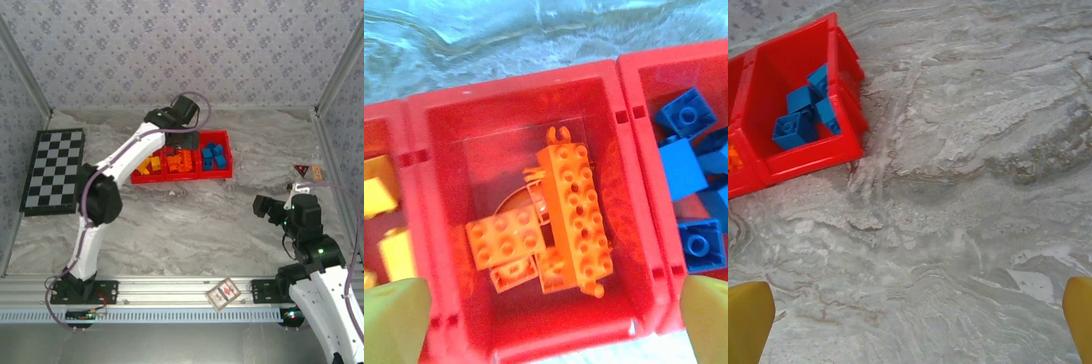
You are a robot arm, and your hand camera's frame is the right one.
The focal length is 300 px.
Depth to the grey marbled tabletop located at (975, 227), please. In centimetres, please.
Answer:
Roughly 25.9 cm from the viewpoint.
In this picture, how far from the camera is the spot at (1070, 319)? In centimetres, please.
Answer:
9.0 cm or so.
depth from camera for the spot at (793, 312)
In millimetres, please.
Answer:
283 mm.
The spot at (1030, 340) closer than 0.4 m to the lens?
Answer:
Yes
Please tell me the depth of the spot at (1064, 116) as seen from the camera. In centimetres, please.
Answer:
Maybe 27.7 cm.
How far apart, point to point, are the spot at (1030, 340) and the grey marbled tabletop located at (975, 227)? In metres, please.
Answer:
Just about 0.094 m.
